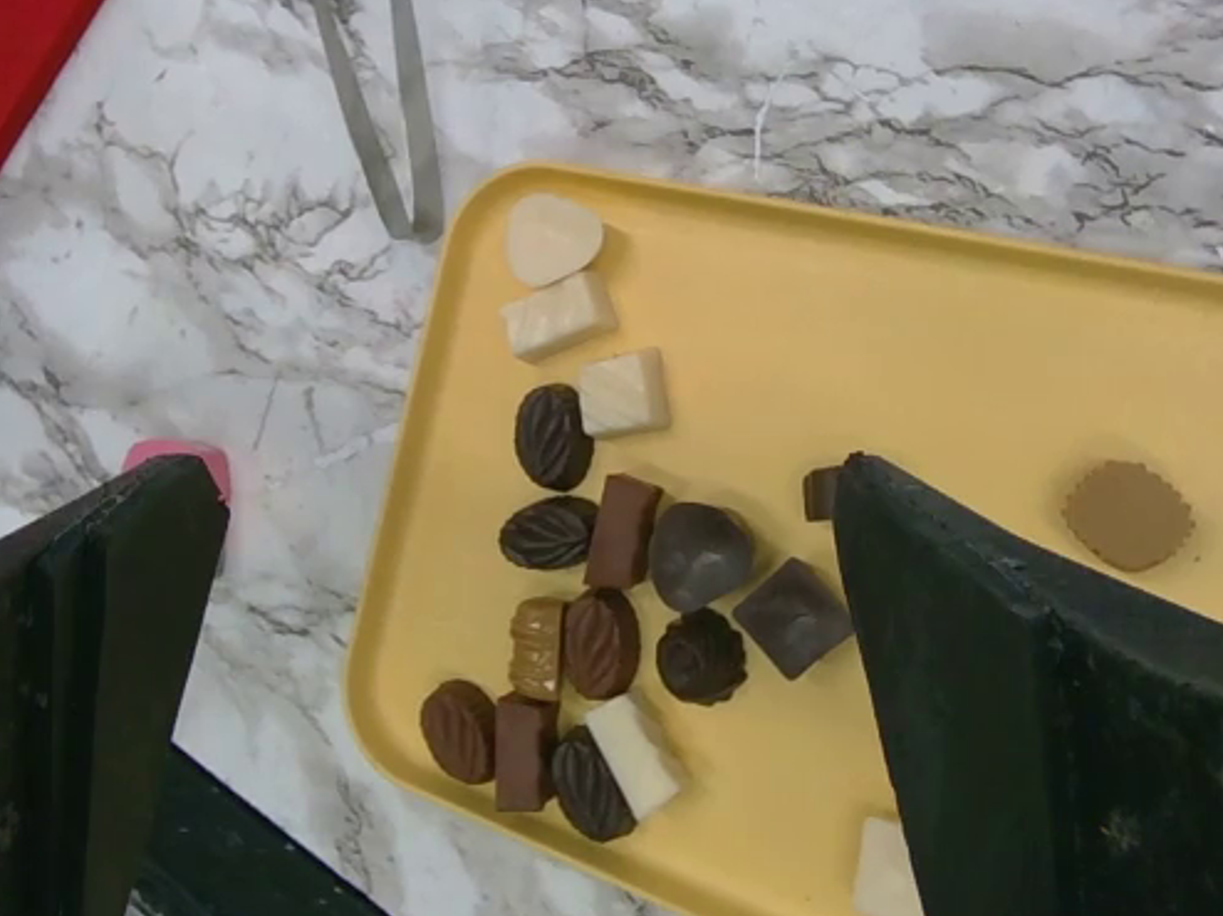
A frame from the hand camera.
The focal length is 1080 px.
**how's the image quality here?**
a bit soft, but evenly lit

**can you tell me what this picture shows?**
an open dark gripper is above a yellow tray of assorted dark, milk and white chocolates on a marble-patterned surface, with metal tongs or tweezers nearby.

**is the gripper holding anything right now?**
no, its jaws are open and there's nothing gripped between them.

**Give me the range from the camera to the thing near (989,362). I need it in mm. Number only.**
315

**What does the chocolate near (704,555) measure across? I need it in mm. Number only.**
33

